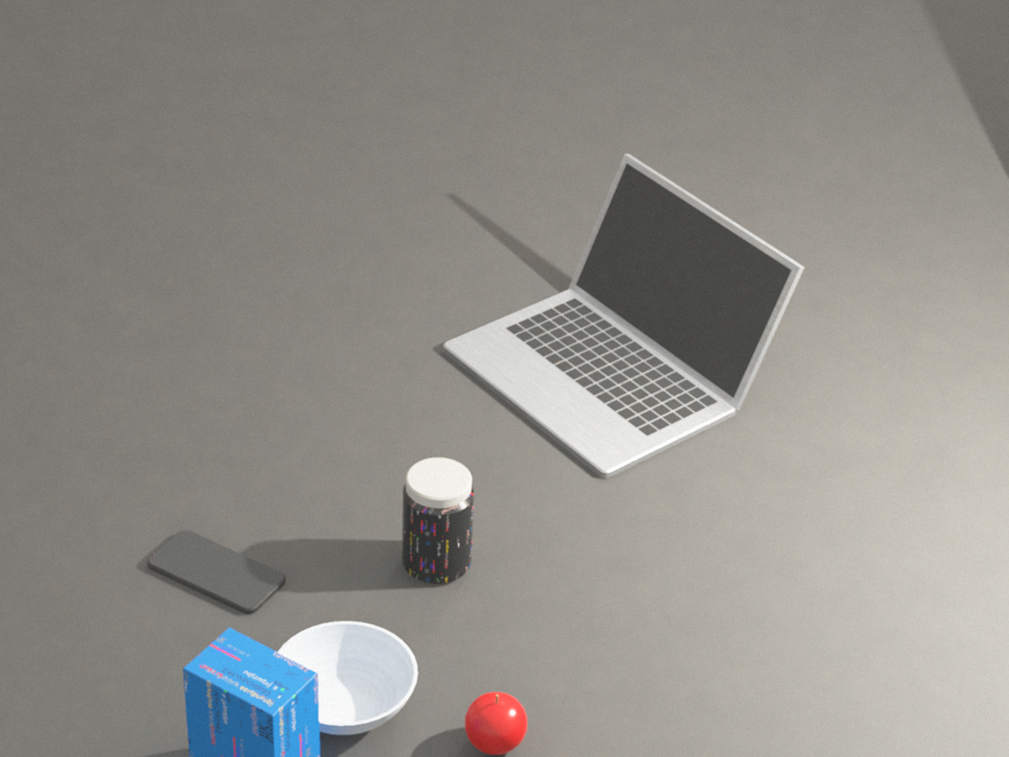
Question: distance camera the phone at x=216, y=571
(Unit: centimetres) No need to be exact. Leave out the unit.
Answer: 227

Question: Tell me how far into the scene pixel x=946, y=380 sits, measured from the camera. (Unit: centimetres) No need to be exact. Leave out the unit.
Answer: 260

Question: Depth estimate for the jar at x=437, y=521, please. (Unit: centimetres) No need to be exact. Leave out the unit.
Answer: 222

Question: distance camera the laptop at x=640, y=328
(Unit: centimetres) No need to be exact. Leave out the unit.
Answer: 263

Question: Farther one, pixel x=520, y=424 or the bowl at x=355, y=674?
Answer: pixel x=520, y=424

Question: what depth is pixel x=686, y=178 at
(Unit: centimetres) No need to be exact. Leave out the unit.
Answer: 296

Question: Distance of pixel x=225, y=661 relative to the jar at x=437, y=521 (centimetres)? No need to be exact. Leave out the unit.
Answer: 34

